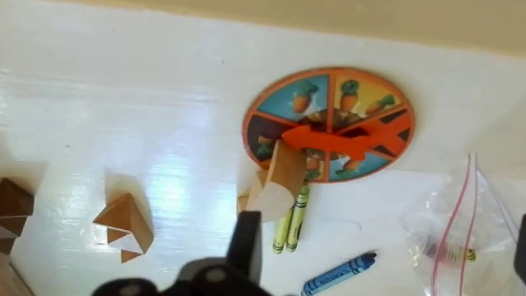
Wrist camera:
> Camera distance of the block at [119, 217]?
Around 30.4 cm.
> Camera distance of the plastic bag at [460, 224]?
Around 35.9 cm.
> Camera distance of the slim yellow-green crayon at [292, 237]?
Around 35.3 cm.
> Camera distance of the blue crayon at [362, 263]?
Around 40.2 cm.
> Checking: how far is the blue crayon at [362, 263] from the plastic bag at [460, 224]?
Around 8.8 cm.
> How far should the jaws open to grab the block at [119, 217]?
Around 2.7 cm.
